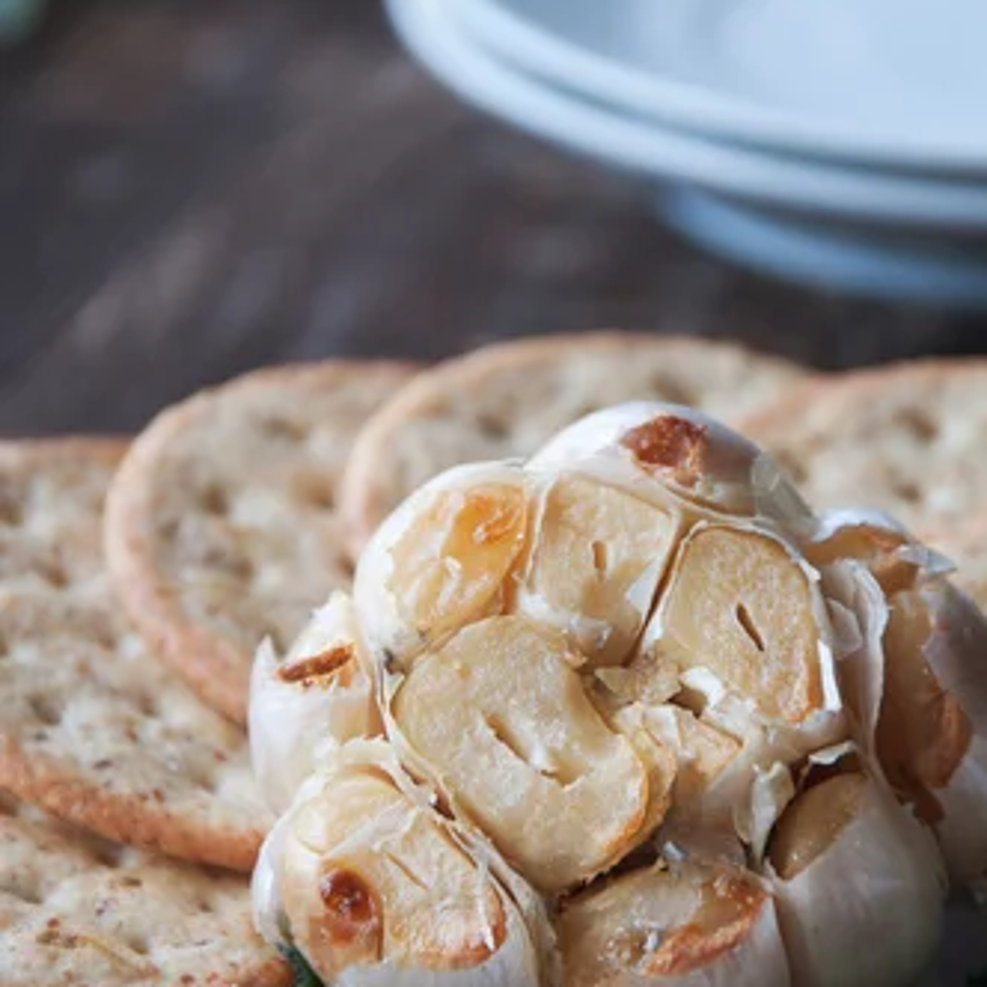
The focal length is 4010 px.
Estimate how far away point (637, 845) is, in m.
0.30
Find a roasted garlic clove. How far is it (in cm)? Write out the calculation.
Pixel: (955, 726)
Edge pixels: (929, 584), (982, 872)
Size in the image = √((982 - 929)² + (872 - 584)²) = 293 px
True size ≈ 2.3 cm
Distance = focal length × true size / size in the image = 4010 × 2.3 / 293 = 31.5 cm
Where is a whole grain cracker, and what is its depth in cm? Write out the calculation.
Pixel: (536, 402)
Edge pixels: (352, 456), (786, 361)
Size in the image = √((786 - 352)² + (456 - 361)²) = 444 px
True size ≈ 4.3 cm
Distance = focal length × true size / size in the image = 4010 × 4.3 / 444 = 38.8 cm
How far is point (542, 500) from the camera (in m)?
0.31
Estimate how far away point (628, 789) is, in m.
0.30
